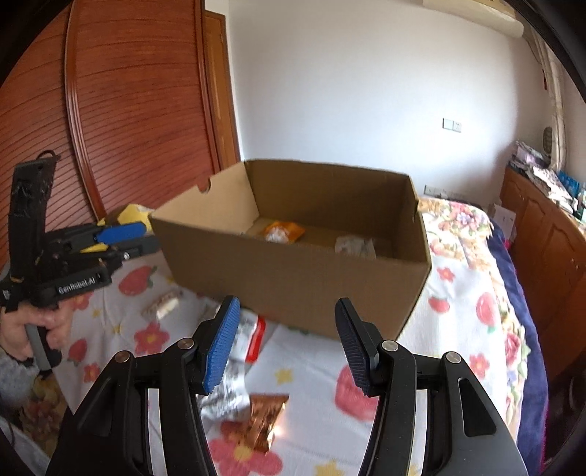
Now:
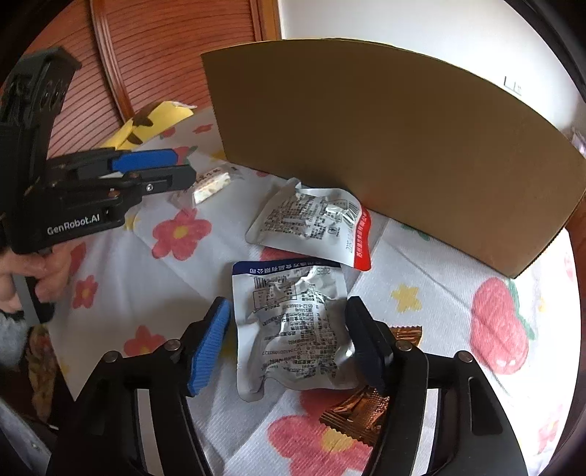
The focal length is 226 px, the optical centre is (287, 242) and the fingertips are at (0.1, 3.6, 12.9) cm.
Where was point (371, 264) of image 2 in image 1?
[259, 357]
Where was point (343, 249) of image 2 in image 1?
[238, 351]
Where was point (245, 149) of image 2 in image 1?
[188, 274]
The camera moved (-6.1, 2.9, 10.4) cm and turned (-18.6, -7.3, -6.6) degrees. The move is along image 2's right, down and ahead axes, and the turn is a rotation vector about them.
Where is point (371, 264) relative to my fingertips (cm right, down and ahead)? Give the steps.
In image 1: (259, 357)
Lens distortion: too large to triangulate
Estimated depth ~ 13.3 cm
Right of the camera ~ 5.2 cm
Down from the camera ~ 1.3 cm
Offset = (right, down, depth) - fingertips = (5.2, 1.3, 13.3) - (0.1, 3.6, 12.9) = (5.1, -2.3, 0.4) cm
Would the fingertips close on that exact spot? no
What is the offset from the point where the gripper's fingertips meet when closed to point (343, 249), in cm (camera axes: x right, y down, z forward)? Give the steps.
In image 1: (238, 351)
Lens distortion: too large to triangulate
Estimated depth ~ 13.0 cm
Right of the camera = (x - centre x) * depth / focal length = (343 - 287) * 13.0 / 226 = 3.2 cm
Down from the camera = (y - centre y) * depth / focal length = (249 - 242) * 13.0 / 226 = 0.4 cm
Offset = (right, down, depth) - fingertips = (3.2, 0.4, 13.0) - (0.1, 3.6, 12.9) = (3.1, -3.2, 0.1) cm
Would the fingertips close on that exact spot? no
